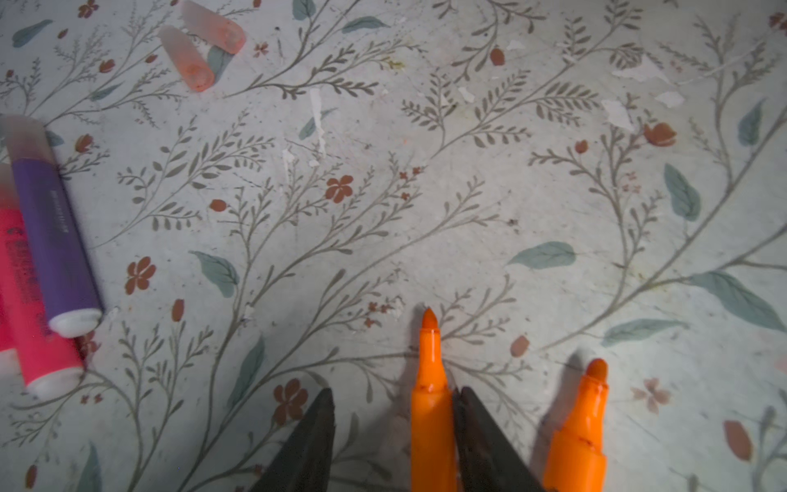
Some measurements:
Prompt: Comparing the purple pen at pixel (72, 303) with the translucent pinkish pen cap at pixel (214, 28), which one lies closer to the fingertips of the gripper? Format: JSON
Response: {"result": "purple pen"}

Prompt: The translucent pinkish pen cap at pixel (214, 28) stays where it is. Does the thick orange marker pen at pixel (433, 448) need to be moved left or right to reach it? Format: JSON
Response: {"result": "left"}

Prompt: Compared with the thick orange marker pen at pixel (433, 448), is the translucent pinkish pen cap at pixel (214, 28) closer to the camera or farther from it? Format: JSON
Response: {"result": "farther"}

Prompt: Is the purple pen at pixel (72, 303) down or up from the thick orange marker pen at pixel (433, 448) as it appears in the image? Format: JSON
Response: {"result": "up"}

